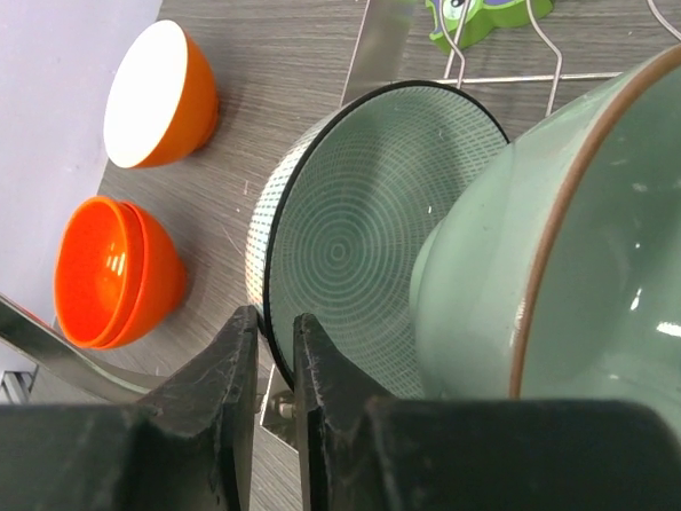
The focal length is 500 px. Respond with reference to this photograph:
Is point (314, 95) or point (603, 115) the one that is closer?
point (603, 115)

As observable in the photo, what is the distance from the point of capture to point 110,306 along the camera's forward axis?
37.2 centimetres

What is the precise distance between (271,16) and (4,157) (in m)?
0.345

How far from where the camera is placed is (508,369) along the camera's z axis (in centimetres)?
8.0

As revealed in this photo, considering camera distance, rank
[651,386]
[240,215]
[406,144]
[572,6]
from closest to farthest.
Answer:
1. [651,386]
2. [406,144]
3. [572,6]
4. [240,215]

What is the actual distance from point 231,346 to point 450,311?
0.047 m

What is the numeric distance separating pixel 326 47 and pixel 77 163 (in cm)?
37.7

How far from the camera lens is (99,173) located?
57.9 cm

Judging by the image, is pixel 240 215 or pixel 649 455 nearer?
pixel 649 455

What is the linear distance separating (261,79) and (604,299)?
0.980ft

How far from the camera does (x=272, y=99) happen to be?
0.358m

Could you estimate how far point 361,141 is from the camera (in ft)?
0.543

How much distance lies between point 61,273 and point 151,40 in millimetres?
198

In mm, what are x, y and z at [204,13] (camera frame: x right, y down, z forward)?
(-124, -220, 440)

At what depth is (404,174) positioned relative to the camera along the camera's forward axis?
17.9cm

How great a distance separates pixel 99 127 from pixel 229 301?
0.352 m

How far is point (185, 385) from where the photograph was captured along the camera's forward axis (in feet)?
0.278

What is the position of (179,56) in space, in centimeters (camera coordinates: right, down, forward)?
(-11.8, -14.5, 35.1)

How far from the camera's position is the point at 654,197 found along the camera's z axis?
138 millimetres

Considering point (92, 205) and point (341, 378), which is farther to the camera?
point (92, 205)

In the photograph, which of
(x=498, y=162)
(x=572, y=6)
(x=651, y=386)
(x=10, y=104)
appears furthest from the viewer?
(x=10, y=104)

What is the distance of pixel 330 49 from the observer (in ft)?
1.082

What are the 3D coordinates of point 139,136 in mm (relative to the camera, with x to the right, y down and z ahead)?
(-158, -93, 373)
